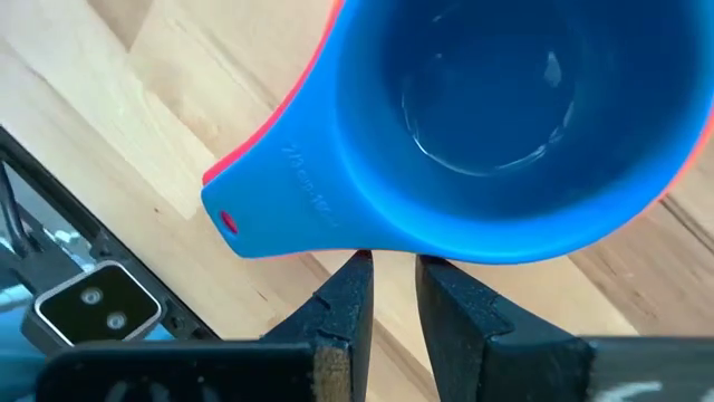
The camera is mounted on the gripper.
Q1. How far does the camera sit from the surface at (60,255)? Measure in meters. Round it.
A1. about 0.20 meters

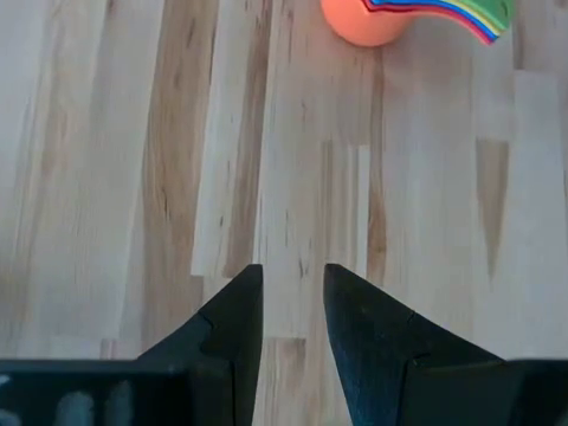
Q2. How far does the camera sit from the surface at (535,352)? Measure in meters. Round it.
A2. about 0.31 meters

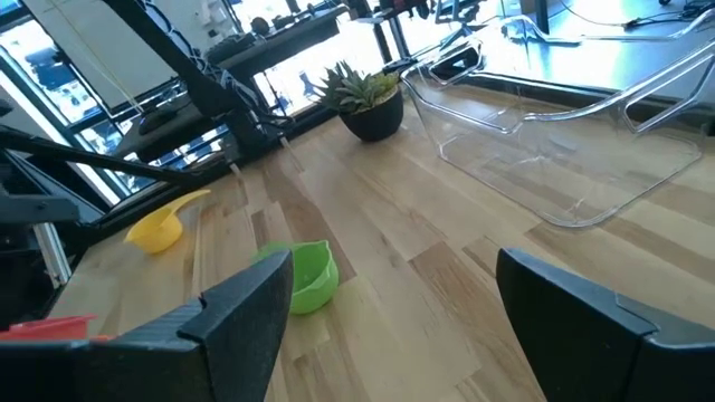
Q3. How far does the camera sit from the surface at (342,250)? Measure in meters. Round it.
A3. about 0.38 meters

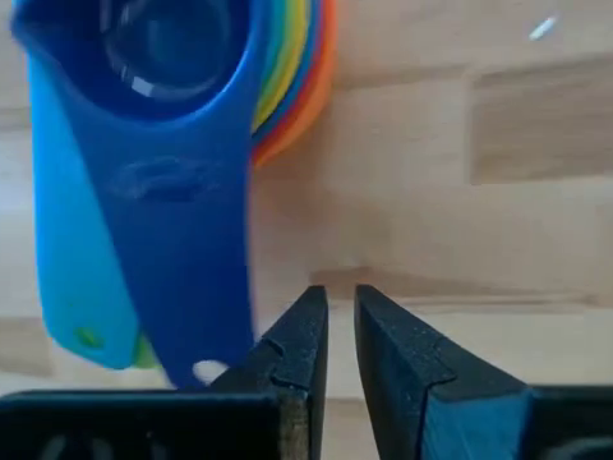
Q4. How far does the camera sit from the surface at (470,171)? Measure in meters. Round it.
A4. about 0.16 meters

